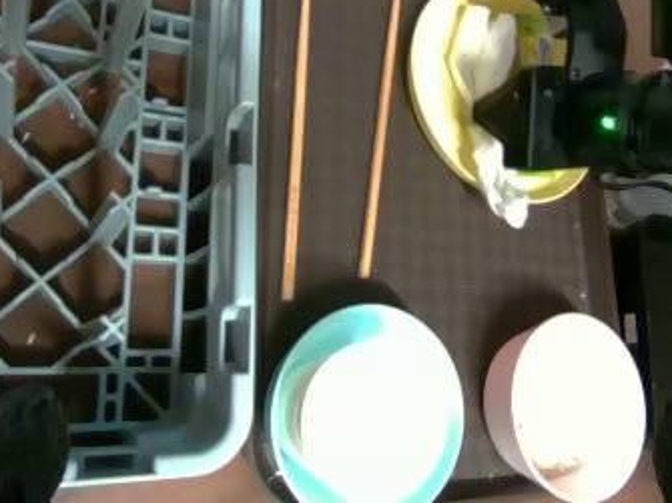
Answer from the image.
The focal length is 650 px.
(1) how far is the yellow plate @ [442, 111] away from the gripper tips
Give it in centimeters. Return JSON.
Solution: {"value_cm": 40.6}
